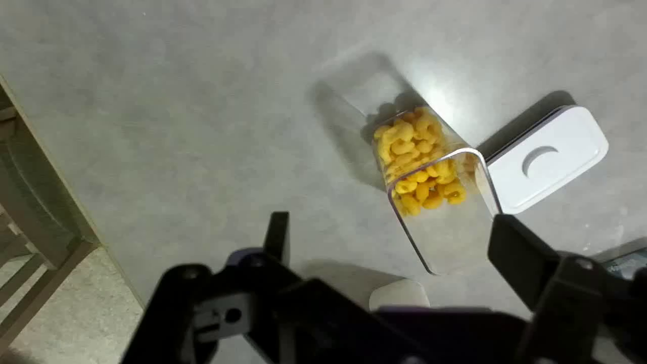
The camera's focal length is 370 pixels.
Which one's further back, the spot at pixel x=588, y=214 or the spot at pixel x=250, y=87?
The spot at pixel x=588, y=214
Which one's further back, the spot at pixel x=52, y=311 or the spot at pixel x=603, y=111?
The spot at pixel x=52, y=311
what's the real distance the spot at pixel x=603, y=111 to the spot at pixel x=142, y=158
65.0 centimetres
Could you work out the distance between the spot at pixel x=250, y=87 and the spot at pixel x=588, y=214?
57.3 centimetres
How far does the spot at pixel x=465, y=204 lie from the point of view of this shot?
53.8 centimetres
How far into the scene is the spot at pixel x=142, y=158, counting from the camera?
52.8 centimetres
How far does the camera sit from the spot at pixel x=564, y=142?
50.6 centimetres
